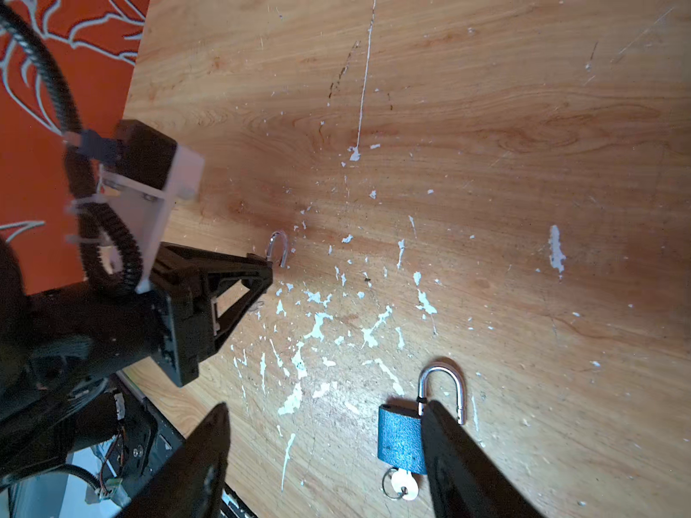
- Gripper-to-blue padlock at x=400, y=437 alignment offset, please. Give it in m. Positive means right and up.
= [0.054, -0.121]
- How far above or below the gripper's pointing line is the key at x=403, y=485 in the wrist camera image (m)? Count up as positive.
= -0.151
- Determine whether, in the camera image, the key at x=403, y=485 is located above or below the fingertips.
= below
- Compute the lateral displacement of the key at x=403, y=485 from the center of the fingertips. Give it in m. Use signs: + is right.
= 0.057
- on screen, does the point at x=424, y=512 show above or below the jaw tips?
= below
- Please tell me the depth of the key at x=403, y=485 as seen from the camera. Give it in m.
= 0.211
